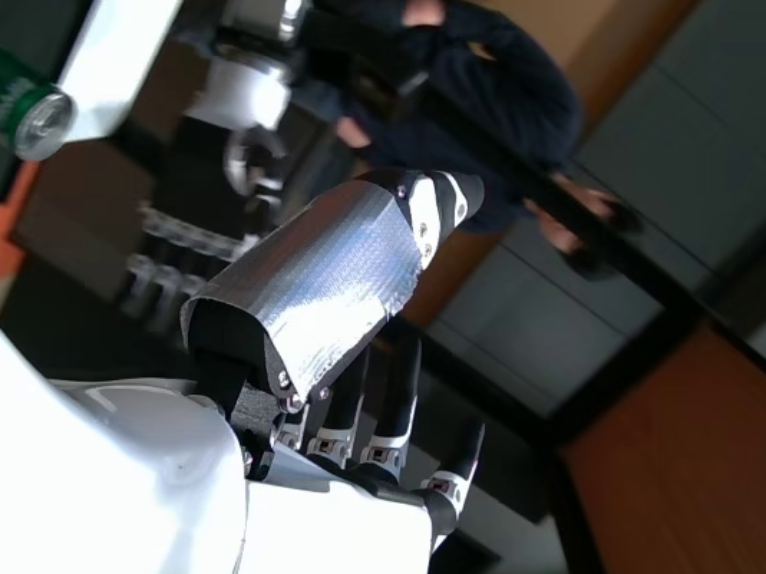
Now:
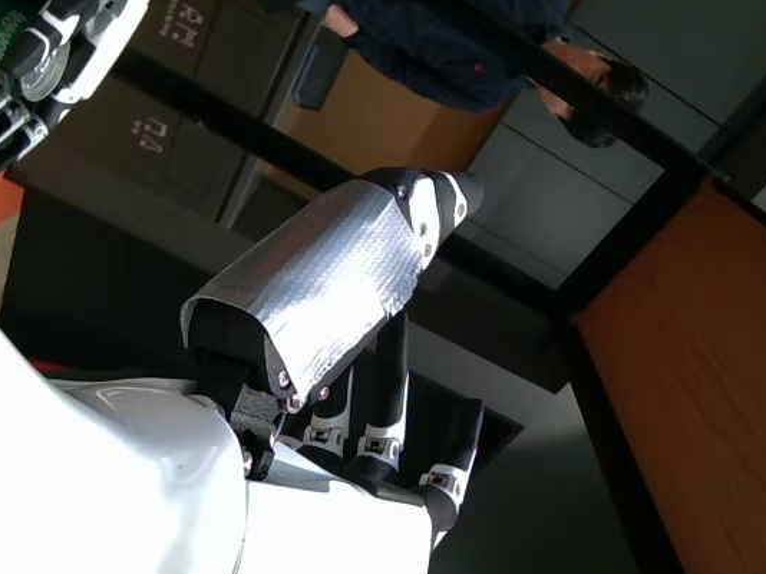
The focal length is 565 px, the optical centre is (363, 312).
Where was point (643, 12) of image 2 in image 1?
[641, 158]
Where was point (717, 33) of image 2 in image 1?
[710, 186]
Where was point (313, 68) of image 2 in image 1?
[324, 172]
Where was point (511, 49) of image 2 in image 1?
[514, 171]
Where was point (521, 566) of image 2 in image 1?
out of view
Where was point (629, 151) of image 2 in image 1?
[625, 284]
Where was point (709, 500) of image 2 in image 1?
out of view
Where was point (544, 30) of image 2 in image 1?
[548, 165]
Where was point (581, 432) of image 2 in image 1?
[562, 571]
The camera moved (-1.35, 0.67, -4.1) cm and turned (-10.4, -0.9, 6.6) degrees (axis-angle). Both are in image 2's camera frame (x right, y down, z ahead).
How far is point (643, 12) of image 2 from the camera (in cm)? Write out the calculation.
In image 1: (641, 158)
Lens distortion: small
With the camera's turn undone = (641, 158) rotated by (10.4, 0.9, -6.6) degrees = (646, 4)
Disparity in y = 4 - 12 = -8 px, too small to triangulate
Depth by eye: about 178.2 cm
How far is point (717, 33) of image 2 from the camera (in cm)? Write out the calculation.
In image 1: (710, 186)
Lens distortion: small
With the camera's turn undone = (710, 186) rotated by (10.4, 0.9, -6.6) degrees = (722, 27)
Disparity in y = 27 - 33 = -6 px, too small to triangulate
Depth by eye: about 179.3 cm
